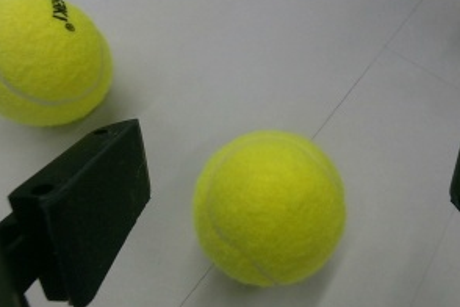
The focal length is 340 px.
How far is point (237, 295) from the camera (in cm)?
16.3
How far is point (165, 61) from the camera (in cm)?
22.4
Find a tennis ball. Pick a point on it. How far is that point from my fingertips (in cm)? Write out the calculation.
Where the fingertips would meet: pixel (293, 149), depth ≈ 10.8 cm
Tennis ball: pixel (268, 199), depth ≈ 12.0 cm
Ahead = object depth − fingertip depth = 12.0 − 10.8 = 1.2 cm
Right of the fingertips ≈ -0.8 cm
Down from the fingertips ≈ 1.7 cm
Total distance = √(ahead² + right² + down²) = √(1.2² + (-0.8)² + 1.7²) = 2.2 cm
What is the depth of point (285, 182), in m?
0.123
